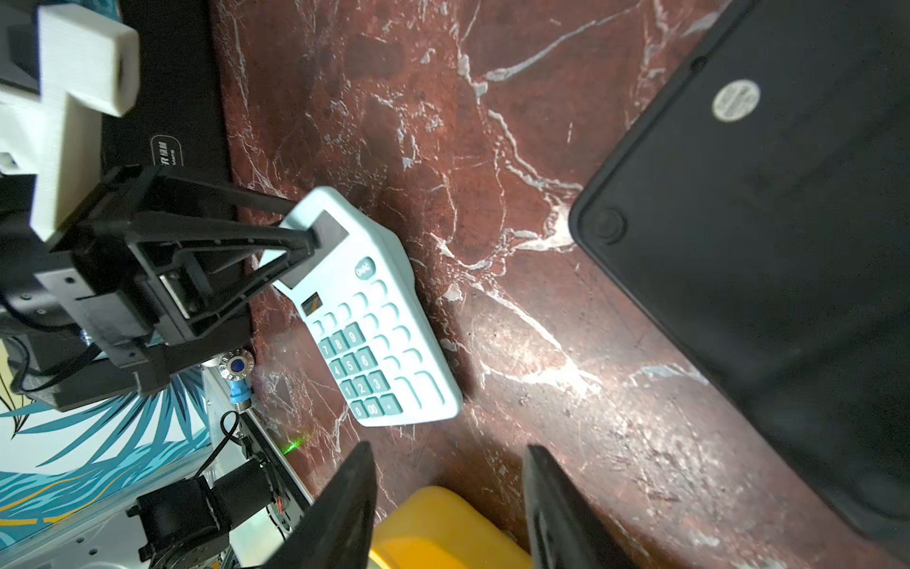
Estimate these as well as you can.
Is the calculator at column 373, row 316 further left than the gripper is? Reply YES or NO.

YES

Is the black slab at column 762, row 245 further left than the gripper is? Reply YES or NO.

NO

How far forward until the jaws are level with the calculator at column 373, row 316?

0.100 m

